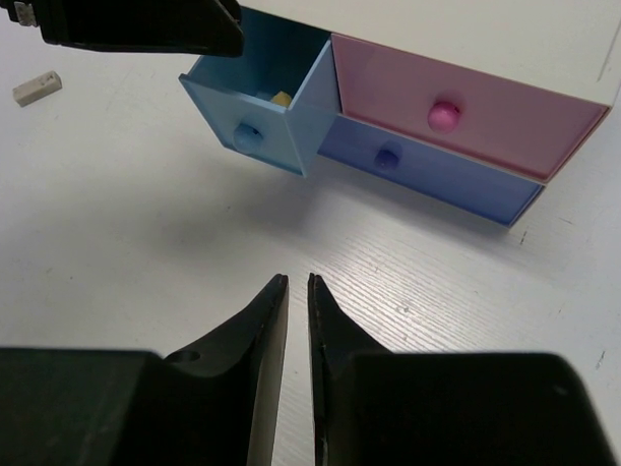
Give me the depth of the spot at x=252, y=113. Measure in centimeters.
About 24.0 cm from the camera.
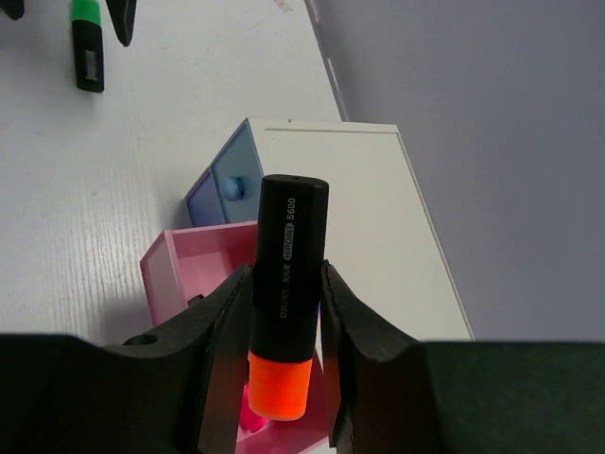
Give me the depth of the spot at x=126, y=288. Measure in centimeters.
About 33.6 cm from the camera.
